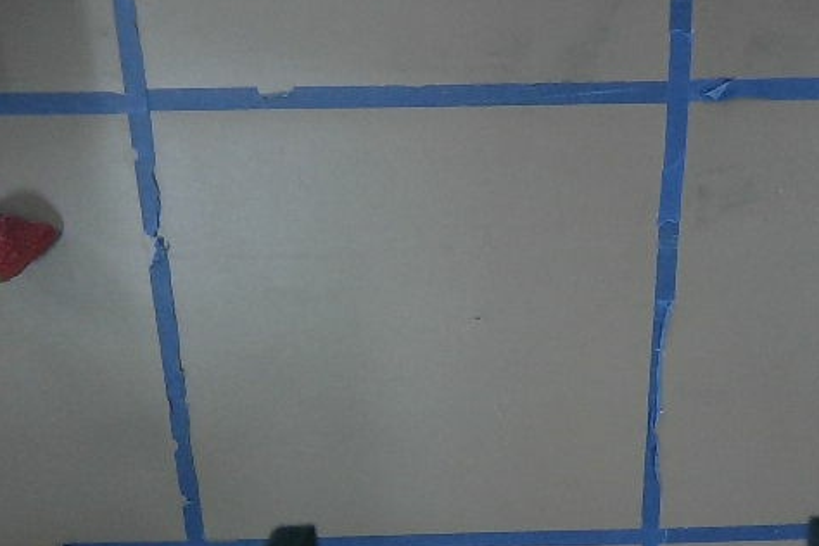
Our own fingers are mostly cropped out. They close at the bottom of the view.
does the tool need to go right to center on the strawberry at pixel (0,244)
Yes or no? No.
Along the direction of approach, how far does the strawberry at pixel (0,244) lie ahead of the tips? 7.6 in.
